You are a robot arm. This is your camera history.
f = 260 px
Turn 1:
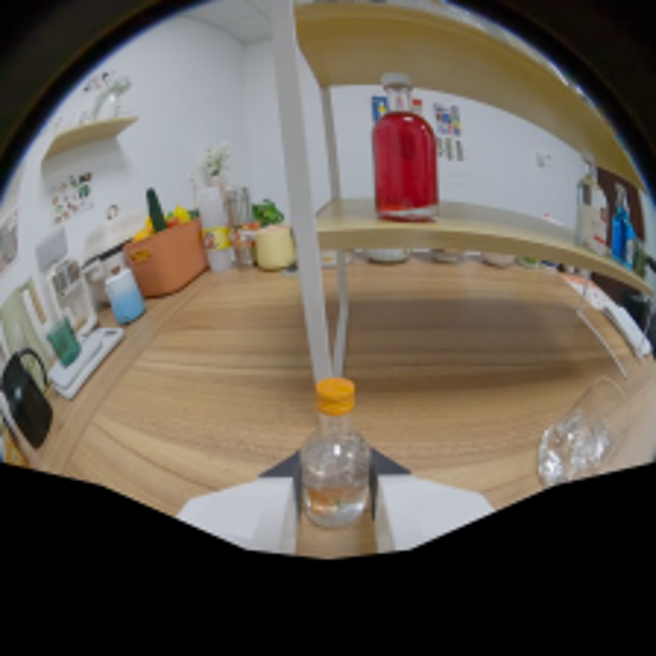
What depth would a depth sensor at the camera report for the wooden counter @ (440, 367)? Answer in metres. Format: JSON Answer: {"value_m": 0.255}
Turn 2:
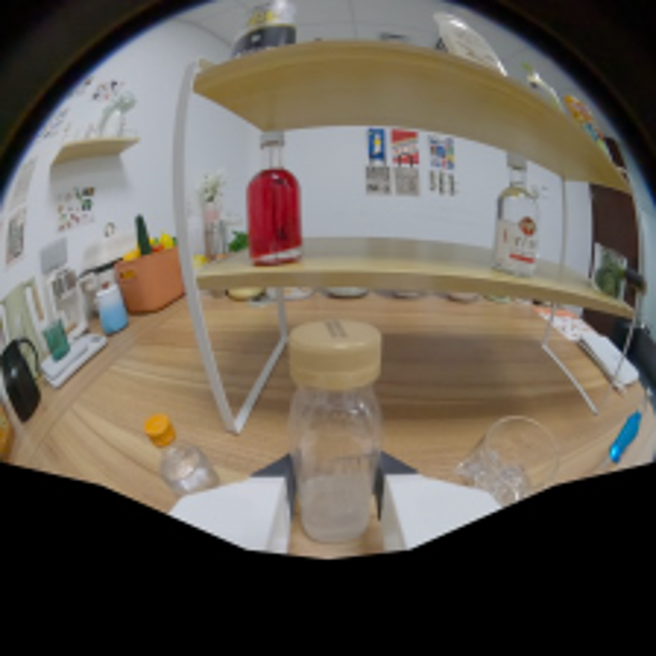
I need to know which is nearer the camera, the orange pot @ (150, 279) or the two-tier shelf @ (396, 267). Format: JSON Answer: {"value": "two-tier shelf"}
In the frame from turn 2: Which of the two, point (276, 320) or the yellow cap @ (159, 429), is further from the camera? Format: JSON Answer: {"value": "point (276, 320)"}
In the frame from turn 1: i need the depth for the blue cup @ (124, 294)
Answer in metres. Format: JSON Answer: {"value_m": 0.391}
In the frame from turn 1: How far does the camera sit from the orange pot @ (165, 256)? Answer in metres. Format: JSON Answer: {"value_m": 0.460}
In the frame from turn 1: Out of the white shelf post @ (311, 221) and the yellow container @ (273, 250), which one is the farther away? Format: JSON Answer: {"value": "yellow container"}
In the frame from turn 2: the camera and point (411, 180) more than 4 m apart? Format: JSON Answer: {"value": false}
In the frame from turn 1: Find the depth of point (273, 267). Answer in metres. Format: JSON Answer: {"value_m": 0.548}
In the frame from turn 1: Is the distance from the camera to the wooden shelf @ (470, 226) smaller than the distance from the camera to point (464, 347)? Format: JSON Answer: {"value": true}
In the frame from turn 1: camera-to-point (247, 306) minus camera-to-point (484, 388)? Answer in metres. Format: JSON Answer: {"value_m": 0.196}
